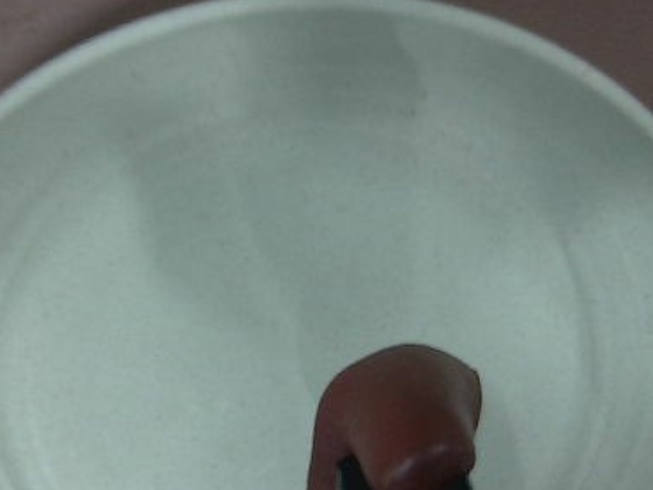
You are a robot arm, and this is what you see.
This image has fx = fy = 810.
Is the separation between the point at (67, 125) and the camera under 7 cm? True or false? false
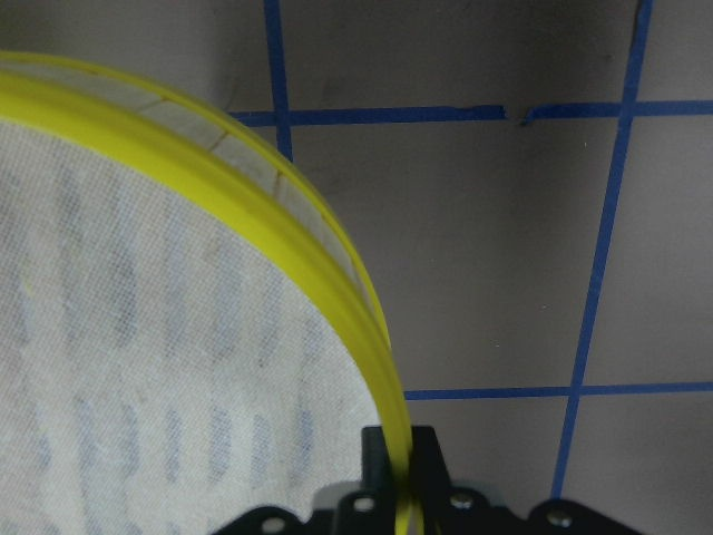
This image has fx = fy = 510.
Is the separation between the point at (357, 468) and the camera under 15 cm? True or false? false
